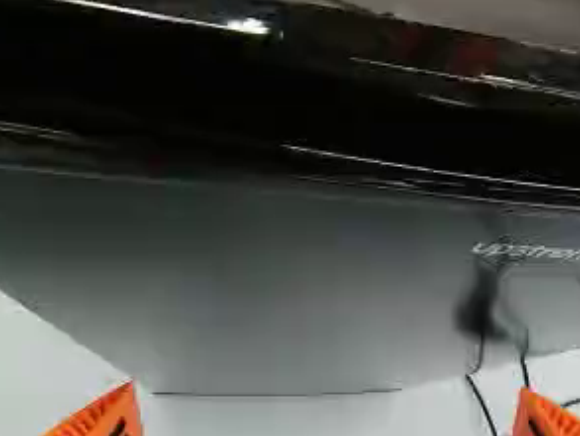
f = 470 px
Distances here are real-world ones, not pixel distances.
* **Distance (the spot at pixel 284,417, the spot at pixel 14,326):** 18.9 in
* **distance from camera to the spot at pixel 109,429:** 6.0 in
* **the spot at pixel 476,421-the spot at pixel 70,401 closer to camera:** the spot at pixel 70,401
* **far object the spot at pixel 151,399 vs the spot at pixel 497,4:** the spot at pixel 151,399
